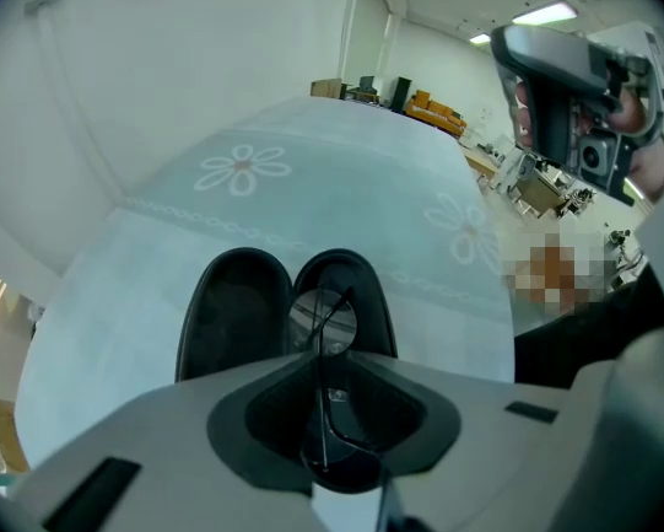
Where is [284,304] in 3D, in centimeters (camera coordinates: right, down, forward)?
(-3.9, 3.1, 14.5)

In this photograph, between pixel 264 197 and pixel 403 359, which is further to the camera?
pixel 264 197

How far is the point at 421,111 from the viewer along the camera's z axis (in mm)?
2961

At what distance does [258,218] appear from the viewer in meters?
0.203

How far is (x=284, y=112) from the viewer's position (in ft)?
1.365

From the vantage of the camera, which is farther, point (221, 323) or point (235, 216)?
point (235, 216)

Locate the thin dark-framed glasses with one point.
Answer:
[323, 318]

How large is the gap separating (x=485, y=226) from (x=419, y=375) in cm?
30.2

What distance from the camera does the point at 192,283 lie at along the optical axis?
0.154 metres

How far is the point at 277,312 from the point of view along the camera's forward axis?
0.145 meters

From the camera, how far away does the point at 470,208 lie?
272mm

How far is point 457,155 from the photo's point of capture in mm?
404

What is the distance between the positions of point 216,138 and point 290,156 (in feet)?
0.648

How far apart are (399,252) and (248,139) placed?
1.164 ft

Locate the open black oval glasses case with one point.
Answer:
(233,313)

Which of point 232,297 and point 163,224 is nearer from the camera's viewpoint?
point 232,297

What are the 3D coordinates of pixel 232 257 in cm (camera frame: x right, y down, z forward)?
(-8.7, -0.7, 15.1)

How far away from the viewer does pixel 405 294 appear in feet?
0.575

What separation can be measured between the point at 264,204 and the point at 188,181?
0.483 feet
